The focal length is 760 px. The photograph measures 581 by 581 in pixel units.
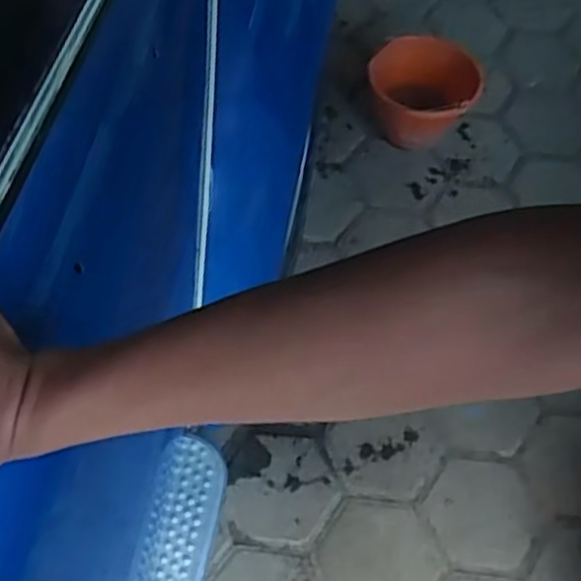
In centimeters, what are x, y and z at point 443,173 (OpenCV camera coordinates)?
(32.0, -24.6, 158.7)

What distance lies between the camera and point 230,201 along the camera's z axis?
1.089m

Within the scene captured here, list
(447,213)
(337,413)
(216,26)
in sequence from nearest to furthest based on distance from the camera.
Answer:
(337,413) → (216,26) → (447,213)

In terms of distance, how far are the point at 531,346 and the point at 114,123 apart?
780mm

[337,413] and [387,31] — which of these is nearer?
[337,413]

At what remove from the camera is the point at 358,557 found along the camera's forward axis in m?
1.228

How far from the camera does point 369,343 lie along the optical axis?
1.014 ft

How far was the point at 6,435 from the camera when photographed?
37.3 cm

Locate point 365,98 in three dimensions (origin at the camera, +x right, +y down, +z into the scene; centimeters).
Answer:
(16.8, -43.0, 169.5)

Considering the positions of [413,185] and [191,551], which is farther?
[413,185]

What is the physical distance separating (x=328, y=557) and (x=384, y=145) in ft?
2.772

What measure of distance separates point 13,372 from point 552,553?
1.084 metres

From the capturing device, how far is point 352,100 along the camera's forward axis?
1.686 meters

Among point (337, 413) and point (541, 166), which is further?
point (541, 166)

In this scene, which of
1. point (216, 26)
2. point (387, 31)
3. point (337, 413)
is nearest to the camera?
point (337, 413)

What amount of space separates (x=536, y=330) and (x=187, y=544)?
2.641ft

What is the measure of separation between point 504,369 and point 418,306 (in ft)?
0.136

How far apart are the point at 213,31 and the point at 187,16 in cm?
5.0

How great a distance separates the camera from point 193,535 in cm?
99.7

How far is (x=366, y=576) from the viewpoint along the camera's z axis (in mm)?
1213

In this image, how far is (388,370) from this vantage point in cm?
31.1

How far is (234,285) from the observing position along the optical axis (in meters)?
1.138

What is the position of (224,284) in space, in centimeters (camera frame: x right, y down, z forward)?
(-9.7, -0.9, 112.2)
